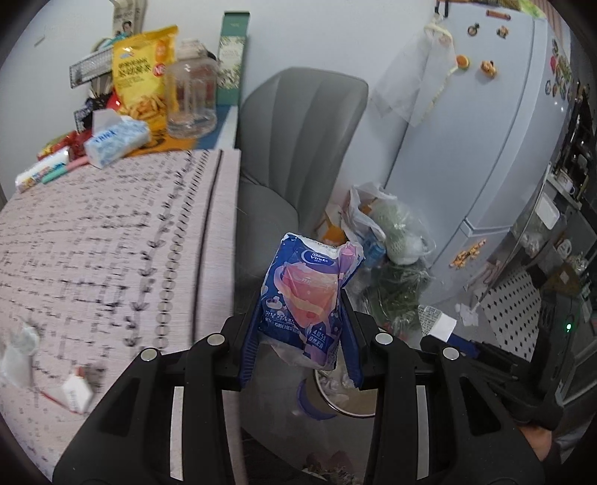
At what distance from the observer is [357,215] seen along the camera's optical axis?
89.7cm

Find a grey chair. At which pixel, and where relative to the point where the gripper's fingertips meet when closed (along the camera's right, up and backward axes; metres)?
(295, 149), offset (-0.009, 0.327, -0.581)

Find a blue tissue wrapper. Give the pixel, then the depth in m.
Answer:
[310,295], 0.108 m

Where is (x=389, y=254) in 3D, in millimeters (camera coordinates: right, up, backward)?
(355, -59, -842)

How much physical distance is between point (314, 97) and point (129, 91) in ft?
1.779

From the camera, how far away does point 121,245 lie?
0.680 ft

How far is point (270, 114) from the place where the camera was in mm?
708

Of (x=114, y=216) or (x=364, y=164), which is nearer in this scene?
(x=114, y=216)

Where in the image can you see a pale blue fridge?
(504,131)

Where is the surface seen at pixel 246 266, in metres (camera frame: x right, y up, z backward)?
(-0.134, -0.071, -0.584)

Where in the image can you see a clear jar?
(192, 99)

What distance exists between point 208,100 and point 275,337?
502 millimetres

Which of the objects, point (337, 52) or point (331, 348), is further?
point (337, 52)

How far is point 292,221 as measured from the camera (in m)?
0.733

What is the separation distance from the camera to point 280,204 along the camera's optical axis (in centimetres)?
78.7

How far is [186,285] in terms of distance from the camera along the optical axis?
7.59 inches

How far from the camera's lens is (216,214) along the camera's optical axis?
0.269 m

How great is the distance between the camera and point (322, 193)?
585mm

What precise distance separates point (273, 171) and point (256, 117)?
0.210 metres

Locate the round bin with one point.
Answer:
(347, 399)

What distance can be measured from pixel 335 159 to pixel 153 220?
1.368 ft

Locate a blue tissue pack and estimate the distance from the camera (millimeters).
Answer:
[116,140], 314 millimeters

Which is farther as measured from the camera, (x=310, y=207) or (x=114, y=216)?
(x=310, y=207)
